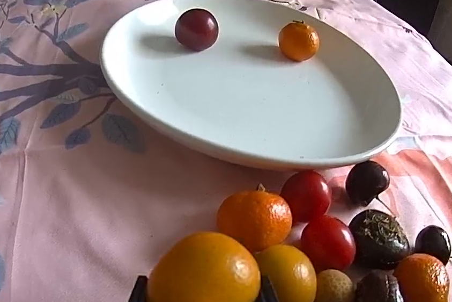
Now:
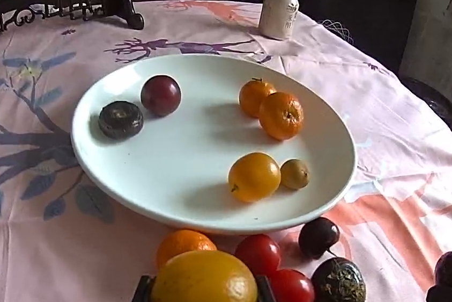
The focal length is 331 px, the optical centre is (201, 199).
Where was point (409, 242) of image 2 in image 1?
[451, 201]
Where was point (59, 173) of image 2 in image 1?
[85, 101]
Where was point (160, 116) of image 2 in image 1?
[196, 51]
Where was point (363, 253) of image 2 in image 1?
[408, 206]
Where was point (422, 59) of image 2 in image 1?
[449, 36]
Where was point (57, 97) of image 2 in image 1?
[82, 31]
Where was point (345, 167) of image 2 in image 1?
[392, 113]
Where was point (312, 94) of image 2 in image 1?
[354, 43]
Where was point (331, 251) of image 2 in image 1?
[379, 199]
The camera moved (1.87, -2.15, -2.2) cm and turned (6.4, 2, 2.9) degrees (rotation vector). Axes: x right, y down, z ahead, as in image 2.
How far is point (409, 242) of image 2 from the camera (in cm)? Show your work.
Same point in image 1: (451, 201)
Lens distortion: too large to triangulate
Depth ~ 24.9 cm
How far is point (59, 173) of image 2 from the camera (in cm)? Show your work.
Same point in image 1: (85, 101)
Lens distortion: too large to triangulate
Depth ~ 26.0 cm
